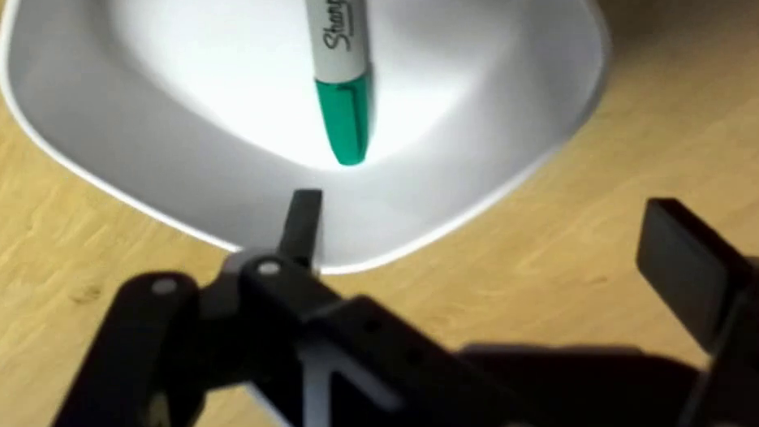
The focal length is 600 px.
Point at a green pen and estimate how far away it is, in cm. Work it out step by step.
Location: (338, 19)
Endpoints: (307, 17), (364, 10)
Size in the image = √((364 - 307)² + (17 - 10)²) = 57 px
True size ≈ 2.3 cm
Depth = focal length · true size / size in the image = 600 · 2.3 / 57 = 24.2 cm
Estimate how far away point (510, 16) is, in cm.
23.6
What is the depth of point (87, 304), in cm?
39.0
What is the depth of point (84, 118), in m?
0.22
